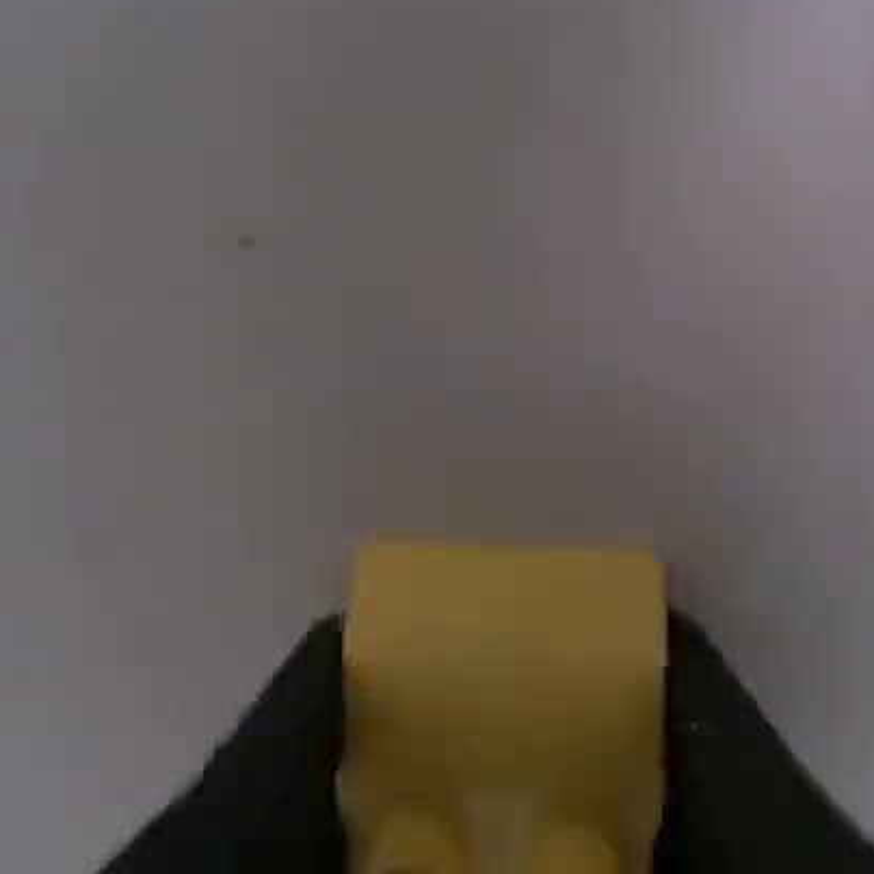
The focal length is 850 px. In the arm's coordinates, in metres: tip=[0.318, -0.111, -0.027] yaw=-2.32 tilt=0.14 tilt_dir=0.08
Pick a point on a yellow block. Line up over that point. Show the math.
Yellow block: pixel (502, 650)
Where the gripper would land: (503, 669)
Gap right in the image ≈ 0.001 m
Gap up in the image ≈ 0.013 m
Image right, in the arm's axes = (cos(yaw), sin(yaw)) = (cos(-2.32), sin(-2.32)) = (-0.681, -0.732)
Image up, in the arm's axes = (-sin(yaw), cos(yaw)) = (0.732, -0.681)
Move = gap right · image right + gap up · image up = 0.001 · (-0.681, -0.732) + 0.013 · (0.732, -0.681) = (0.009, -0.010) m
Goal = tip + move = (0.318, -0.111) + (0.009, -0.010) = (0.327, -0.121) m
Length of the move = √(0.009² + (-0.010)²) = 0.013 m
Lined up before moving (within 0.02 m)? 0.013 < 0.02, so yes
